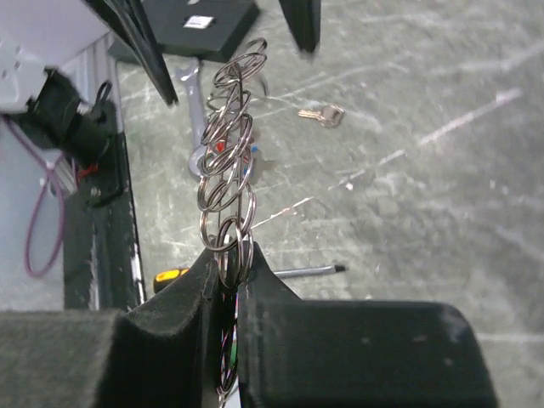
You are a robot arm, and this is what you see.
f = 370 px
For the point at (83, 144) versus the point at (473, 252), closer to the camera is the point at (473, 252).
The point at (291, 56) has a depth from the camera of nineteen inches.
The camera sees the point at (87, 139) at a depth of twenty inches.
Out of the point at (385, 219) and the point at (416, 48), closest to the camera is the point at (385, 219).
The real-world distance between the point at (87, 139) and the point at (416, 48) is approximately seventeen inches.
The point at (535, 306) appears at a camera distance of eleven inches.
